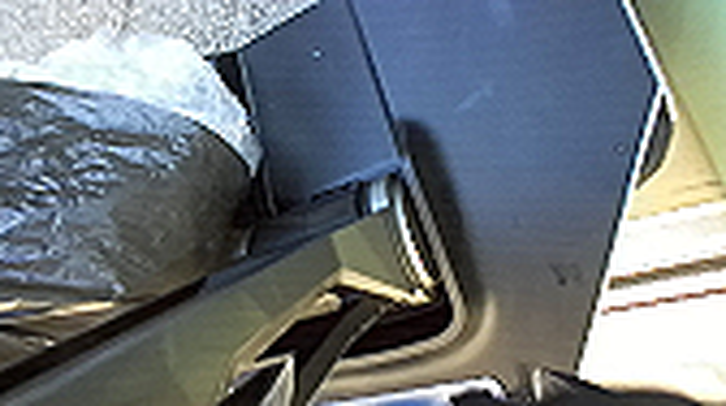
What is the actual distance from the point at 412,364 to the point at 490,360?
74mm

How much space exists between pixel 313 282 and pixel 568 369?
26.3 cm

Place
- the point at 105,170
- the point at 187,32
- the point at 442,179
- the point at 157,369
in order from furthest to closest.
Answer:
the point at 187,32 → the point at 442,179 → the point at 105,170 → the point at 157,369

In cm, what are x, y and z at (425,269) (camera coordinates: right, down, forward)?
(5.4, 5.8, 33.4)

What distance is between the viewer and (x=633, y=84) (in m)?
0.329

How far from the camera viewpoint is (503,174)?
36.3 centimetres

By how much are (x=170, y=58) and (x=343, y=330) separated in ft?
0.946

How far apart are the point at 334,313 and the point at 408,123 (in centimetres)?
20.8

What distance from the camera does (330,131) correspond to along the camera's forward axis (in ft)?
1.539

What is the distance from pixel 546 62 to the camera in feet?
1.160

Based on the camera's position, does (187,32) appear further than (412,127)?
Yes

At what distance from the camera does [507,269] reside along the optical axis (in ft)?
1.180

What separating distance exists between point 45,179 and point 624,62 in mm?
471

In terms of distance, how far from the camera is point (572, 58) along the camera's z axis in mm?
346

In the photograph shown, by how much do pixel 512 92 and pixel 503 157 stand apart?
61 millimetres

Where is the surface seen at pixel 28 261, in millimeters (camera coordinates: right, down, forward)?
(-235, 41, 274)

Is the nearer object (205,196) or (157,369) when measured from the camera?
(157,369)

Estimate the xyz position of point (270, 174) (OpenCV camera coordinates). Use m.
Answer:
(-0.118, -0.036, 0.503)

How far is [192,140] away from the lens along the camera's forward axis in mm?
349

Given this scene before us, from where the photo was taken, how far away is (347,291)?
0.910ft

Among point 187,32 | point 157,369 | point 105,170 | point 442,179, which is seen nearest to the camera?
point 157,369

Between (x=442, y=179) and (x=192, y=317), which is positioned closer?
(x=192, y=317)

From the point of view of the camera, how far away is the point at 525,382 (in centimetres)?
35.3
